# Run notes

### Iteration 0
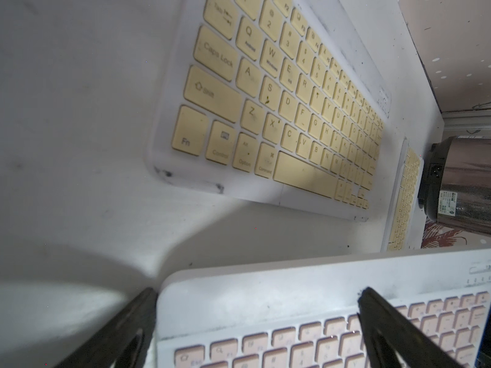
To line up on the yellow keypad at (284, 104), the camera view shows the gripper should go up.

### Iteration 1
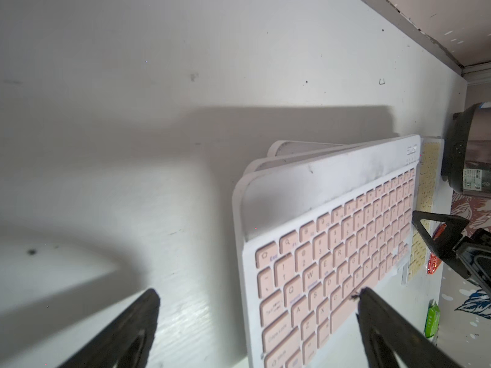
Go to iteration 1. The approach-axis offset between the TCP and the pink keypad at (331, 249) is 46 mm.
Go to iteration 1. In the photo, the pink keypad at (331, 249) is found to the right of the gripper.
